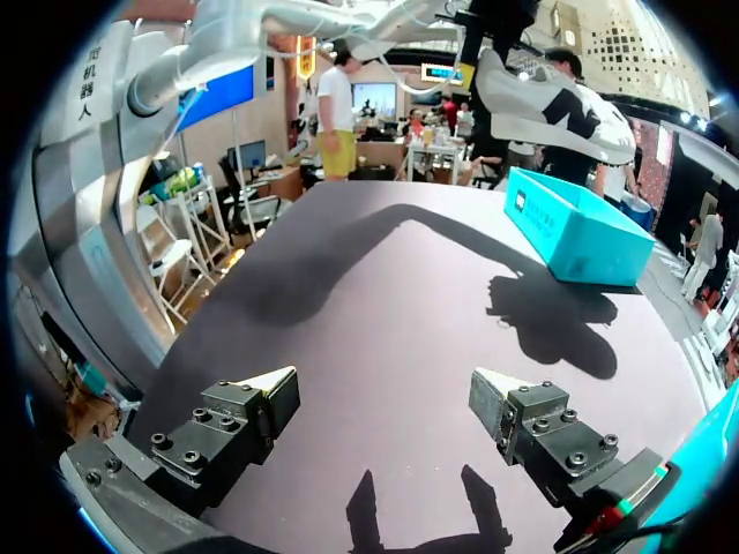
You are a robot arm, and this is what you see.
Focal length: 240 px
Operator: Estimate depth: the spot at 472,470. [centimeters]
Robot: 16.4 cm
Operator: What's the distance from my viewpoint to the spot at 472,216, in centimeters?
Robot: 61.4 cm
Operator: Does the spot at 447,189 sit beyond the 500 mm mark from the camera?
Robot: Yes
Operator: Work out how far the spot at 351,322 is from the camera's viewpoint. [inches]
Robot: 12.3 in
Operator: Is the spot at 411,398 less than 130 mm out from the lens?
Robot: No
